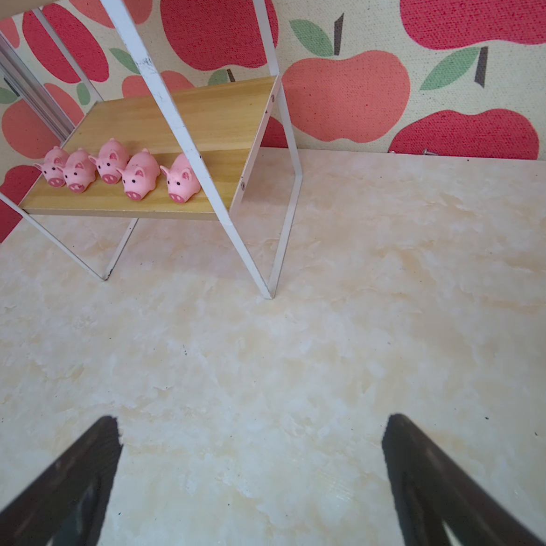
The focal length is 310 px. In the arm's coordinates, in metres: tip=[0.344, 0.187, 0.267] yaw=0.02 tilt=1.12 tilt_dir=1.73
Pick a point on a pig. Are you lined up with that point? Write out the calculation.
Pig: at (111, 159)
Where the gripper would land if lowered straight down: (325, 475)
Error right in the picture ≈ -0.171 m
Error up in the picture ≈ 0.259 m
Picture right, in the arm's axes = (cos(yaw), sin(yaw)) = (cos(0.02), sin(0.02)) = (1.000, 0.020)
Picture up, in the arm's axes = (-sin(yaw), cos(yaw)) = (-0.020, 1.000)
Move = error right × picture right + error up × picture up = -0.171 × (1.000, 0.020) + 0.259 × (-0.020, 1.000) = (-0.176, 0.256) m
New position = tip + move = (0.344, 0.187) + (-0.176, 0.256) = (0.168, 0.443) m
Distance to move = √((-0.176)² + 0.256²) = 0.311 m
Lined up (within 0.02 m)? 0.311 ≥ 0.02, so no
